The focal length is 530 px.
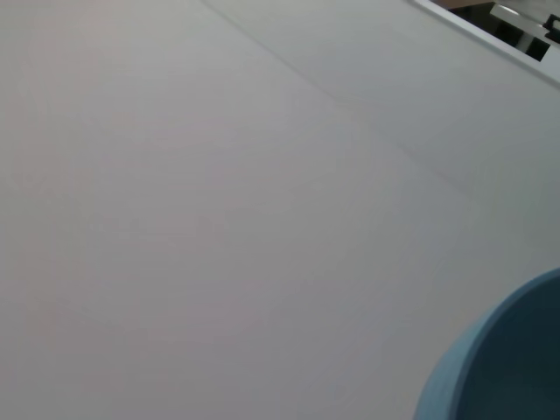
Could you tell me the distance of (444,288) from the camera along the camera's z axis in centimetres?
65.5

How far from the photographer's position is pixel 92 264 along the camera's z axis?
0.598 meters

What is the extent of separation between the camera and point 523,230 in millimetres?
747

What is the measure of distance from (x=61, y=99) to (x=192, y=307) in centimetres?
38.0

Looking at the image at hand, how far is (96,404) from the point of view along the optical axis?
499 mm

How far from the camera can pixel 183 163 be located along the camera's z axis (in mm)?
726

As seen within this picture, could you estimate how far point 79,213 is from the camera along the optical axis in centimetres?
63.9

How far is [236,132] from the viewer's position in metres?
0.787

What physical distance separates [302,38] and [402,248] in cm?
48.4

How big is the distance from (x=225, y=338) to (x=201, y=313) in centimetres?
3.9

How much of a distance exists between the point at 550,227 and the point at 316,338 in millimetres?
402

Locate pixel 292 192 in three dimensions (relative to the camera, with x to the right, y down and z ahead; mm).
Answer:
(25, -28, 727)

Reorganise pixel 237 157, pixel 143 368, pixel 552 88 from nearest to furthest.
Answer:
pixel 143 368 < pixel 237 157 < pixel 552 88

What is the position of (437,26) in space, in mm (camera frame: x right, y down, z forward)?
(337, -383, 1107)

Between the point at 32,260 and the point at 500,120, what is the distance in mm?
765

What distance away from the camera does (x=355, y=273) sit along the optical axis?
65.1 cm

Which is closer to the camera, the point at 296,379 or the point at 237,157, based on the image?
the point at 296,379

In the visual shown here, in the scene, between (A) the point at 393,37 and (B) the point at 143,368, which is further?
(A) the point at 393,37

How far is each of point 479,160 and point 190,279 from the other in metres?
0.502

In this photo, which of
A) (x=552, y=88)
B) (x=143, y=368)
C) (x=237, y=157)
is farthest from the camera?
(x=552, y=88)

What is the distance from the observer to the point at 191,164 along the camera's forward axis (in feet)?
2.386

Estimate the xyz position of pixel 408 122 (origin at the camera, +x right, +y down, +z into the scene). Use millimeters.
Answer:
(220, -149, 879)

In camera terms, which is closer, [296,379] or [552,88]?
[296,379]
